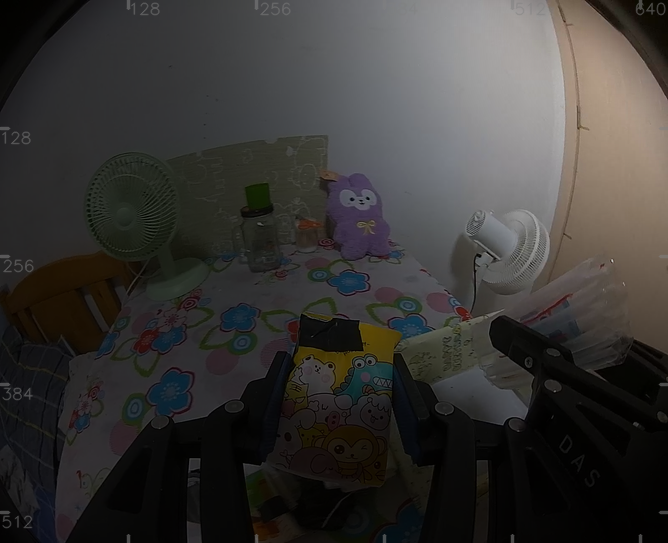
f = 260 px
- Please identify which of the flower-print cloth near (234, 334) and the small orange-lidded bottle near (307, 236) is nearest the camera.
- The flower-print cloth
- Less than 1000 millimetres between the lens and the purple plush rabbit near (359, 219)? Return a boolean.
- True
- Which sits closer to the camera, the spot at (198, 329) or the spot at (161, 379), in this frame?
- The spot at (161, 379)
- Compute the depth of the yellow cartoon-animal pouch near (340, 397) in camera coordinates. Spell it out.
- Ninety-eight millimetres
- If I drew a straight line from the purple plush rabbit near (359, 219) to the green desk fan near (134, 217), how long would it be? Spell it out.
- Four hundred seventy-two millimetres
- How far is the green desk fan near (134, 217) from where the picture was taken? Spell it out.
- Three hundred thirty-three millimetres
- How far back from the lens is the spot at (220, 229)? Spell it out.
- Six hundred seventeen millimetres
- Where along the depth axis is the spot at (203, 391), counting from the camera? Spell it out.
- Two hundred ninety-six millimetres
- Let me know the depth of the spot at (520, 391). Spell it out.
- Two hundred fifty-one millimetres
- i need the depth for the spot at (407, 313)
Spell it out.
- Four hundred twenty-five millimetres
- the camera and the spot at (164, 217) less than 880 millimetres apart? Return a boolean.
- True
